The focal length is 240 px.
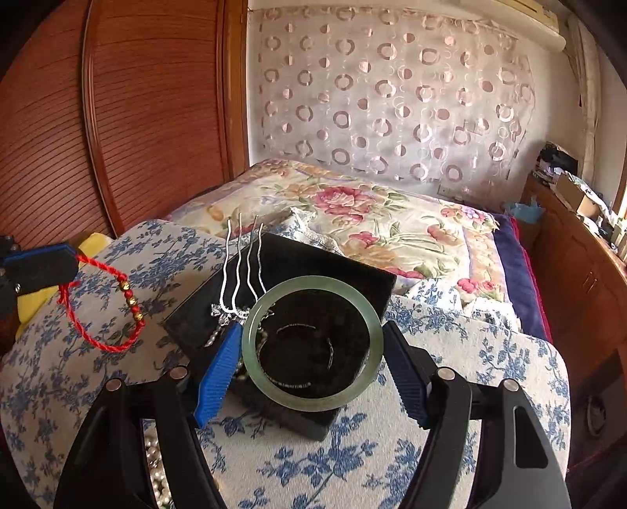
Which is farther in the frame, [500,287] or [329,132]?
[329,132]

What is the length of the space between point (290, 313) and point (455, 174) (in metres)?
1.922

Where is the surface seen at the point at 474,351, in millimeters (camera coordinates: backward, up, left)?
(-182, -83, -156)

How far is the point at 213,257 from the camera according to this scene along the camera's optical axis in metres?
0.284

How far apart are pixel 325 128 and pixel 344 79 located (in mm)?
462

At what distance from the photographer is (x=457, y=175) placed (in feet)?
5.092

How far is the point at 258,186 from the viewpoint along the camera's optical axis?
3.503ft

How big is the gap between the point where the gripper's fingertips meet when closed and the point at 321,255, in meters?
0.083

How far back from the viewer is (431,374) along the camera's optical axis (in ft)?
0.239

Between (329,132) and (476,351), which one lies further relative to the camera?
(329,132)

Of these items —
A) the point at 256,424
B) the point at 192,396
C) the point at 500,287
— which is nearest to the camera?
the point at 192,396

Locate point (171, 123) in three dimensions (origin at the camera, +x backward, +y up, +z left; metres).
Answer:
(-0.770, 0.598, 0.597)

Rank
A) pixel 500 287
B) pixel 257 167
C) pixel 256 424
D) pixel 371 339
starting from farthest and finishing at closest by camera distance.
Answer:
pixel 257 167
pixel 500 287
pixel 256 424
pixel 371 339

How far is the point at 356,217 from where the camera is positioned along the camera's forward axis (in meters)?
0.929

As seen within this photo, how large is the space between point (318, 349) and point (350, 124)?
1.914 metres

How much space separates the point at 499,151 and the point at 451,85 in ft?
1.983

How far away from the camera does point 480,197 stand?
5.046ft

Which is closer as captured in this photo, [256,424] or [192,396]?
[192,396]

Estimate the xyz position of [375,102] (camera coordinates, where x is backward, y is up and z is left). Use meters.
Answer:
(-1.483, 1.223, -0.479)

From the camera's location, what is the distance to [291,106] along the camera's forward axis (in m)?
1.721

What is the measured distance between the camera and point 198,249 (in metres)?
0.294

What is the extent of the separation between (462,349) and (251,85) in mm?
2353

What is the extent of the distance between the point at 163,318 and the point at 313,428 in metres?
0.188

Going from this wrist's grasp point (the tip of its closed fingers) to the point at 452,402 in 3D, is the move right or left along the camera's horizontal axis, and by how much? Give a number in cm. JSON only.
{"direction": "right", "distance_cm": 4.3}

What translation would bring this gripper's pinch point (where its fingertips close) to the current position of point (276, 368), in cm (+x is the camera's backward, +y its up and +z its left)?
(-4.0, -4.3, 2.8)

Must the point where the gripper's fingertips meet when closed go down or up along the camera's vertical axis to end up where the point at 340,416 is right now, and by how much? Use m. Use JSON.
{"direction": "down", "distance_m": 0.073}

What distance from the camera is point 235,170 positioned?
1287 mm
